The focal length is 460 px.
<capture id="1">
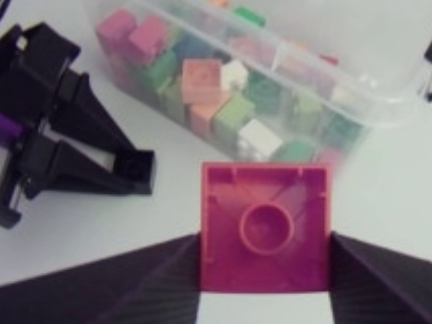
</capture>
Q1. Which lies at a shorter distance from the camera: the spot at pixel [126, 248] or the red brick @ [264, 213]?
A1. red brick @ [264, 213]

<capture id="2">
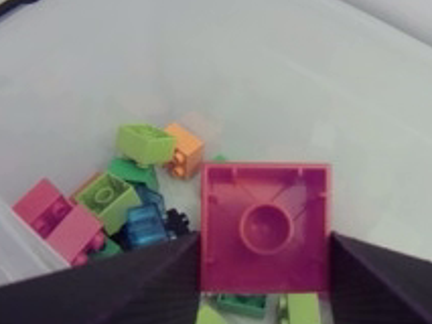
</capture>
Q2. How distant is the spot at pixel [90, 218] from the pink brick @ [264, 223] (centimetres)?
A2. 16.3

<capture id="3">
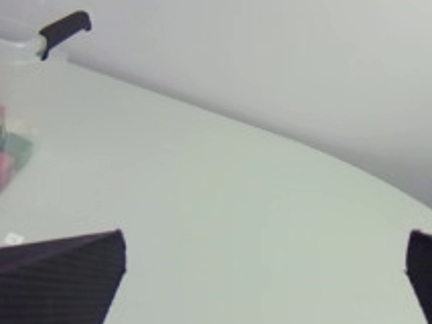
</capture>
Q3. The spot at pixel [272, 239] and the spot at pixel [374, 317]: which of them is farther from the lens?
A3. spot at pixel [272, 239]

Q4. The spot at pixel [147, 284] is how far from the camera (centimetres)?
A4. 41.7

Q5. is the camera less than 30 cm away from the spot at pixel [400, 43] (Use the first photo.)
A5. no

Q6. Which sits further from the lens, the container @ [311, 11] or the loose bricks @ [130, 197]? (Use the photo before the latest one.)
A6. loose bricks

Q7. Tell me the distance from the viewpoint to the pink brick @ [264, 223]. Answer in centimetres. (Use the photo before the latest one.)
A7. 10.9

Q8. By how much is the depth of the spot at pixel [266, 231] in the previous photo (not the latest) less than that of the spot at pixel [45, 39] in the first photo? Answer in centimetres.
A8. 16.0

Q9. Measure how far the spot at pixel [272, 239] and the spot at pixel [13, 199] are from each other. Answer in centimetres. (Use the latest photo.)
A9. 29.6

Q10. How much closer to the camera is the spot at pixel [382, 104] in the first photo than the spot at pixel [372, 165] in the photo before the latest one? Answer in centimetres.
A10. 4.8

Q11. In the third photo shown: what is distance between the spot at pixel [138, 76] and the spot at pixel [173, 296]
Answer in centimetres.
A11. 49.6

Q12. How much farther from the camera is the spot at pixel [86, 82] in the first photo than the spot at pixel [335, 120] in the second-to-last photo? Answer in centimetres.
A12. 9.3

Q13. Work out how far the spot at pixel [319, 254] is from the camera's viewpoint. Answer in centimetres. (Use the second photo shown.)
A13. 10.6

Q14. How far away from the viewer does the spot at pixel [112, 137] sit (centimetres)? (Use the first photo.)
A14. 35.9

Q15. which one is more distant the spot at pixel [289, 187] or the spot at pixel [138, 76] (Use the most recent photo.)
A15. spot at pixel [138, 76]

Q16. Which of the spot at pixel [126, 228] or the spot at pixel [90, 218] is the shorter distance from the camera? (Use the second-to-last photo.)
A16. spot at pixel [90, 218]

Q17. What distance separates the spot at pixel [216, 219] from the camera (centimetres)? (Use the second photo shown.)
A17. 11.2

